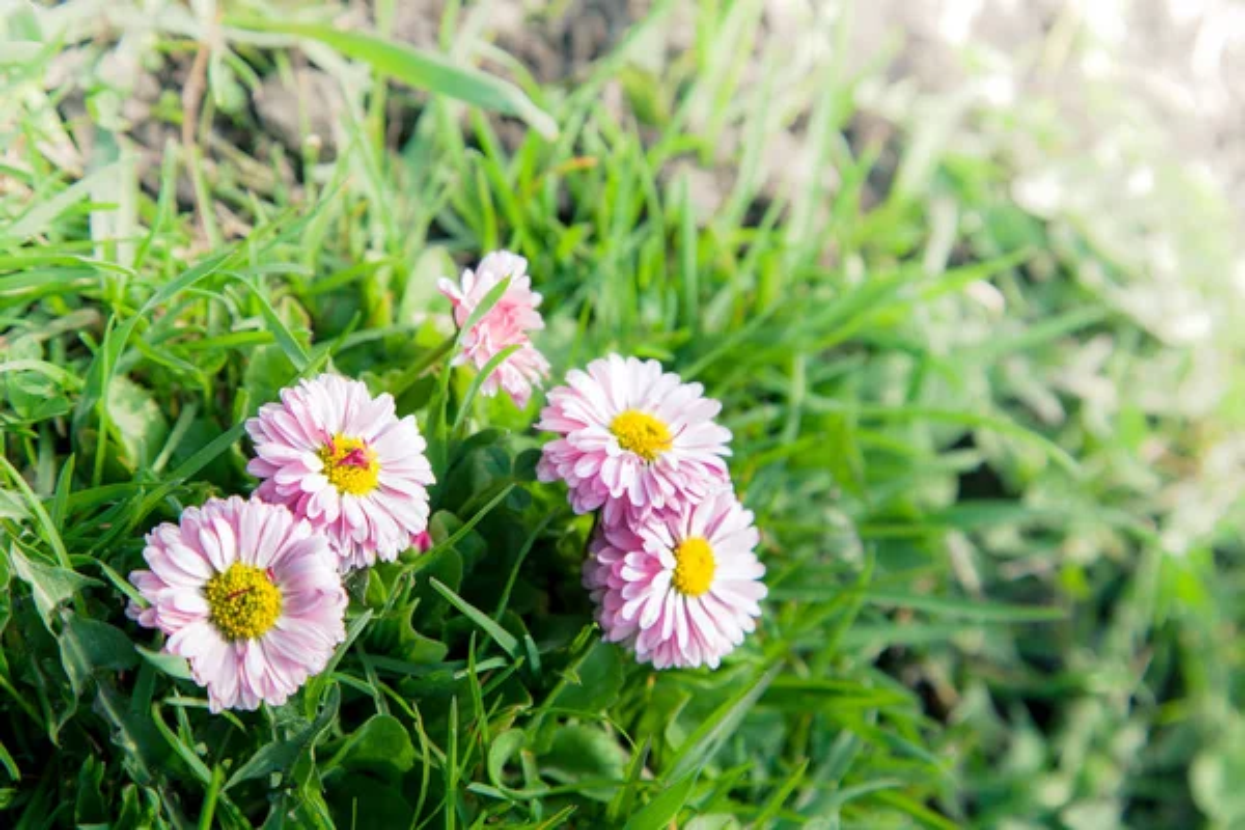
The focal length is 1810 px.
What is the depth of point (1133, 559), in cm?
55.8
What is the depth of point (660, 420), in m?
0.371
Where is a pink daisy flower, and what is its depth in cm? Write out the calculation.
Location: (243, 600)
Opposite edges: (171, 523), (312, 673)
Apparent size = √((312 − 171)² + (673 − 523)²) = 206 px
Actual size ≈ 3.8 cm
Depth = focal length × actual size / apparent size = 1810 × 3.8 / 206 = 33.4 cm
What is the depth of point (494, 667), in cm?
38.1
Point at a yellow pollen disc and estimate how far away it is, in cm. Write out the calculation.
Location: (243, 602)
Opposite edges: (225, 571), (262, 635)
Apparent size = √((262 − 225)² + (635 − 571)²) = 74 px
Actual size ≈ 1.4 cm
Depth = focal length × actual size / apparent size = 1810 × 1.4 / 74 = 34.2 cm
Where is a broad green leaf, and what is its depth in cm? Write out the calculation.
Location: (289, 748)
Opposite edges: (227, 789), (341, 700)
Apparent size = √((341 − 227)² + (789 − 700)²) = 145 px
Actual size ≈ 2.8 cm
Depth = focal length × actual size / apparent size = 1810 × 2.8 / 145 = 35.0 cm
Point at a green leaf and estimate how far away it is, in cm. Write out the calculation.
Location: (418, 67)
Opposite edges: (227, 17), (555, 125)
Apparent size = √((555 − 227)² + (125 − 17)²) = 345 px
Actual size ≈ 8.3 cm
Depth = focal length × actual size / apparent size = 1810 × 8.3 / 345 = 43.5 cm
